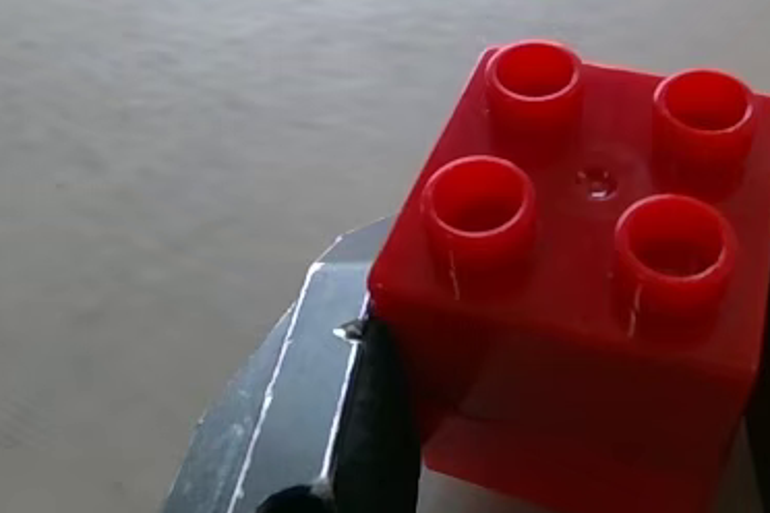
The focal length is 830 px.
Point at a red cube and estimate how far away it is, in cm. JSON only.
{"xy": [568, 284], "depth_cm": 6.9}
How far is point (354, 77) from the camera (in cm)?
14.0
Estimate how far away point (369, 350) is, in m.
0.068
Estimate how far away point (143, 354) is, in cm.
10.4
